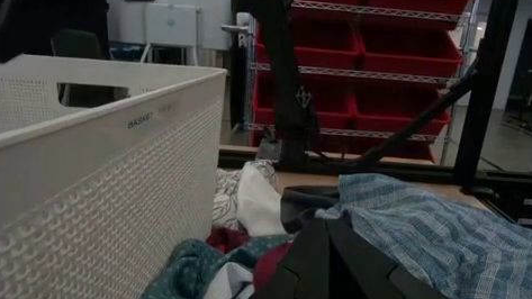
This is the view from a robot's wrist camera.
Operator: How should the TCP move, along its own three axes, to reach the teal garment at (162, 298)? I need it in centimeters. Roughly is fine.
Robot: In the gripper frame, the offset from the fingertips to the teal garment at (162, 298) is 9 cm left, 8 cm down and 7 cm forward.
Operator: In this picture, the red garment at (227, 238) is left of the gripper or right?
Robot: From what I can see, left.
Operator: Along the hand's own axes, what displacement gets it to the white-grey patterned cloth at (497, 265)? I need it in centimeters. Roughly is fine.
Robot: Move 12 cm right, 8 cm down and 10 cm forward.
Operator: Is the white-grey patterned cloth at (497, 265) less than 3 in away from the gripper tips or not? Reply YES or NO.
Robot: NO.
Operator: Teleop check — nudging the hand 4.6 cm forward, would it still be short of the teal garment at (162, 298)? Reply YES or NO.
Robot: YES.
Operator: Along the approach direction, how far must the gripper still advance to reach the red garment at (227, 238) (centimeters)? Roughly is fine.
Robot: About 25 cm, forward only.
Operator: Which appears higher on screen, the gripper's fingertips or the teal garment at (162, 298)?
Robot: The gripper's fingertips are higher in the photo.
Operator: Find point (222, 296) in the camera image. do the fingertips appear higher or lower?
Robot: The fingertips are higher in the camera image.
